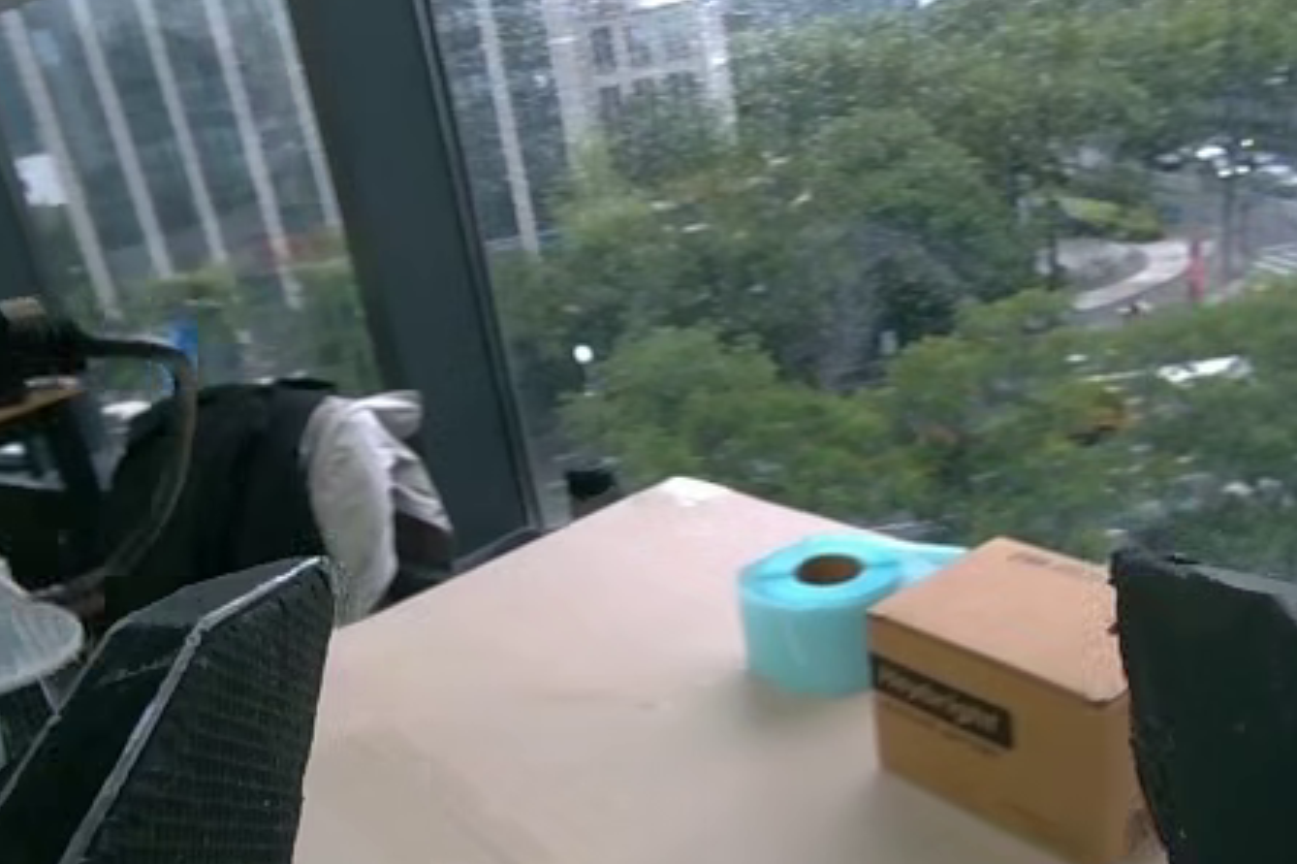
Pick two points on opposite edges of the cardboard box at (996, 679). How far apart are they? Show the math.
True size ≈ 13.6 cm
Edges: (976, 548), (1020, 835)
Size in the image = √((1020 - 976)² + (835 - 548)²) = 290 px
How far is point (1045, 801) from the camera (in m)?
0.47
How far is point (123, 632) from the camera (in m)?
0.08
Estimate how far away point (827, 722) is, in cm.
59.4
